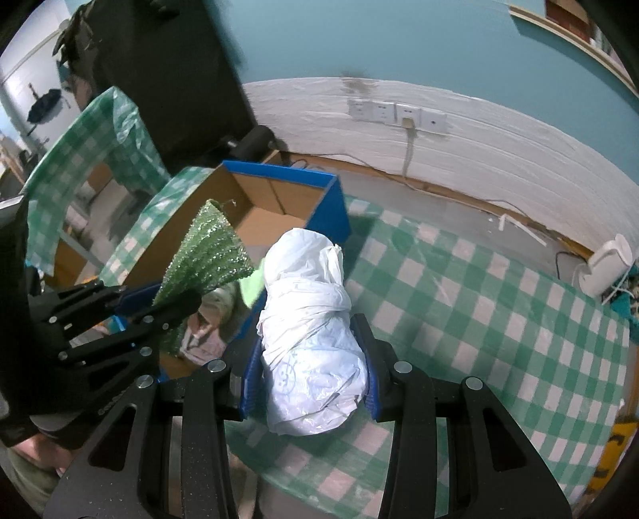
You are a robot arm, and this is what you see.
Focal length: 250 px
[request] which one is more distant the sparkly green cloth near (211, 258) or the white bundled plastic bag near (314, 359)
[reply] Between the sparkly green cloth near (211, 258) and the white bundled plastic bag near (314, 359), the greater distance from the camera belongs to the sparkly green cloth.
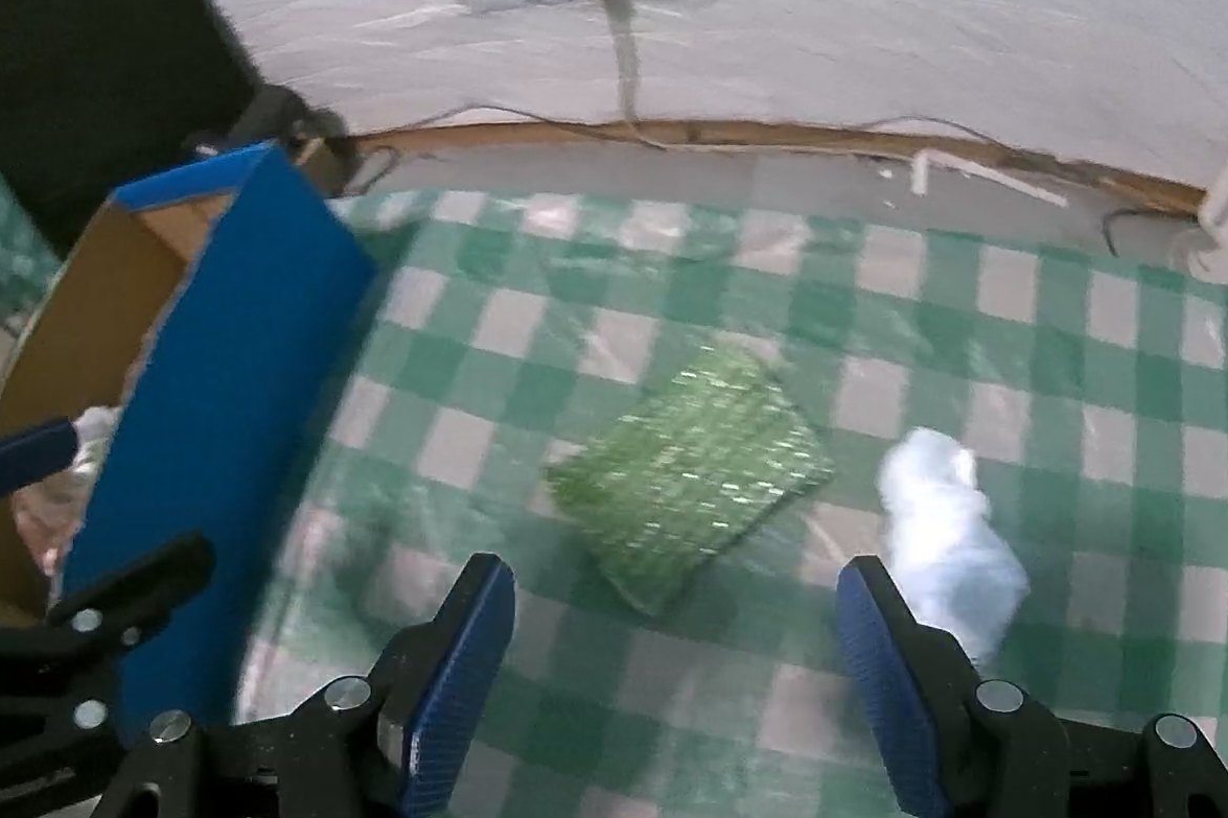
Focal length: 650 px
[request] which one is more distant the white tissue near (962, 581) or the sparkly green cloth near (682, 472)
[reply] Between the white tissue near (962, 581) and the sparkly green cloth near (682, 472), the greater distance from the camera belongs to the sparkly green cloth.
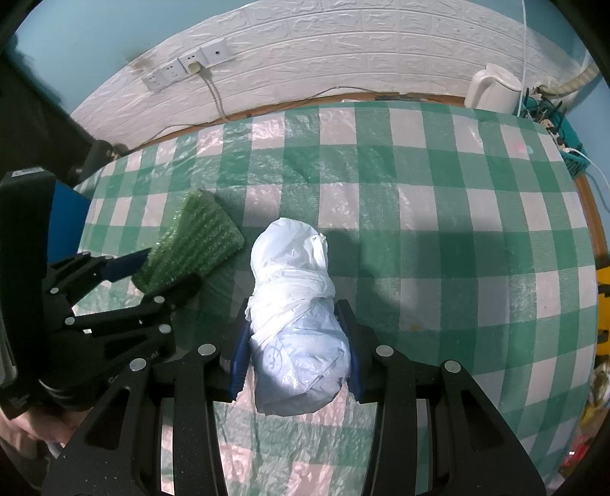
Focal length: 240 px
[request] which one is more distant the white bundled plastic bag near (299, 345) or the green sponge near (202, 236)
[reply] Between the white bundled plastic bag near (299, 345) and the green sponge near (202, 236), the greater distance from the camera belongs to the green sponge.
